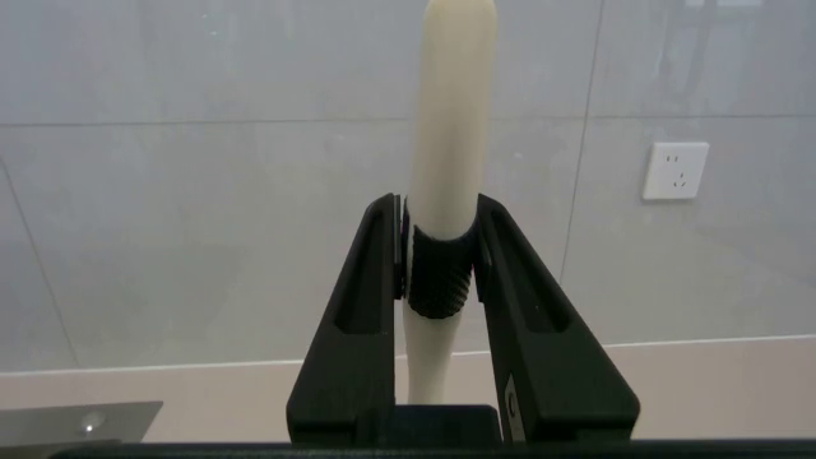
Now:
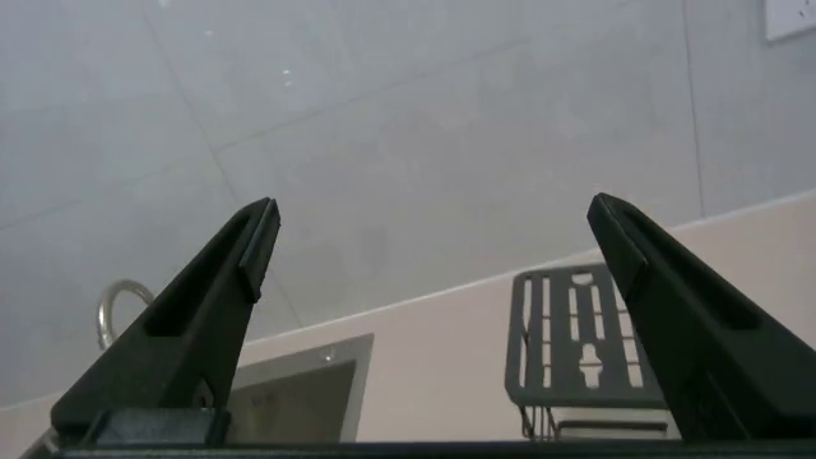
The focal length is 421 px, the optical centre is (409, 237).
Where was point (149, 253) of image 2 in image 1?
out of view
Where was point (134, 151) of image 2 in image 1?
out of view
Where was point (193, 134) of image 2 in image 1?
out of view
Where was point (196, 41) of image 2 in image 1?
out of view
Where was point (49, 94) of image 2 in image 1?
out of view
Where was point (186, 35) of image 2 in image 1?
out of view
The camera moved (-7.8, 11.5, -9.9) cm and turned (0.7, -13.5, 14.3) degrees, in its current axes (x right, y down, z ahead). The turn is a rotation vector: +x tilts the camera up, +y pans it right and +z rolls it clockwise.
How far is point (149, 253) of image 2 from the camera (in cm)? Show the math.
Match in image 1: out of view, so can't triangulate
Estimated depth ≈ 66.4 cm
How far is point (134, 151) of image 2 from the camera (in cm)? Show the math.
Match in image 1: out of view, so can't triangulate
Estimated depth ≈ 58.6 cm
